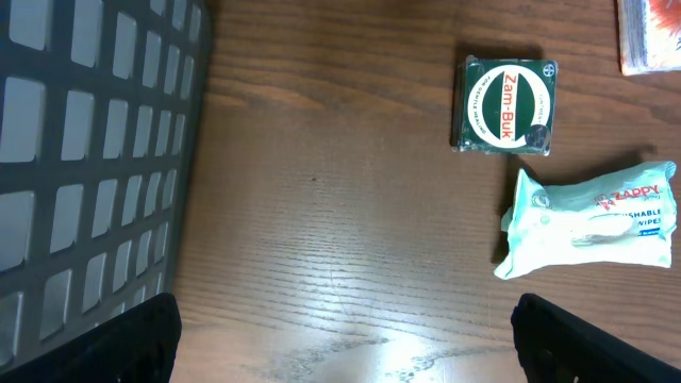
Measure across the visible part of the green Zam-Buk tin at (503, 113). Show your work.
Actual size ≈ 6.2 cm
Edge pixels: (501, 152), (507, 60)
Size in the image = √((507 - 501)² + (152 - 60)²) = 92 px
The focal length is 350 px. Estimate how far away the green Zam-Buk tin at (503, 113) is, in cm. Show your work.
Depth = focal length × actual size / size in the image = 350 × 6.2 / 92 = 23.6 cm
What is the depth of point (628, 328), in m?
0.267
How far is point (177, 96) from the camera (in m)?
0.227
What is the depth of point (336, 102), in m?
0.264
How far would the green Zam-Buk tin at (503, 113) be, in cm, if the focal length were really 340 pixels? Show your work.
Depth = focal length × actual size / size in the image = 340 × 6.2 / 92 = 22.9 cm
